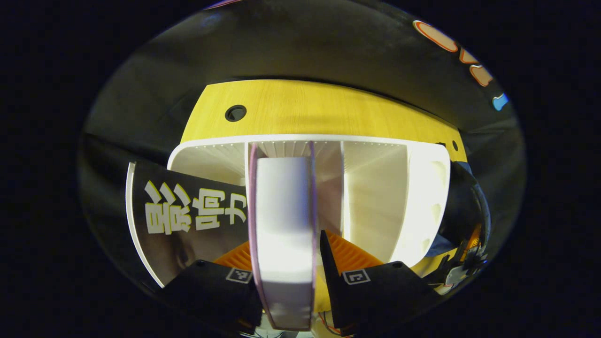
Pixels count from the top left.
Is the black-covered book @ x=188, y=211 more distant from the camera than 18 centimetres?
Answer: no
Let me know how far beyond the white bookshelf @ x=375, y=197 the surface at x=410, y=88 sits along the viewing direction. (in centimetres) Round it. Digits only.
Answer: 4
The surface at x=172, y=172 — depth? (in centimetres) Round it. Digits only.
Answer: 8
How much is the distance from the white bookshelf @ x=375, y=197 to the black-covered book @ x=188, y=211? (in centimetres) Round it. Digits only.
Answer: 24
Range to the surface at x=205, y=206? (in centimetres) Round it. Digits only.
Answer: 12
Is the surface at x=219, y=187 less than 27 centimetres from the camera?
Answer: yes
How far does the surface at x=172, y=172 sit from the surface at x=219, y=187? (in centimetres) Round it. Digits only.
Answer: 7
Check the photo: how much farther is the surface at x=365, y=194 than the surface at x=253, y=140? (in centimetres) Round it. Digits only.
Answer: 14
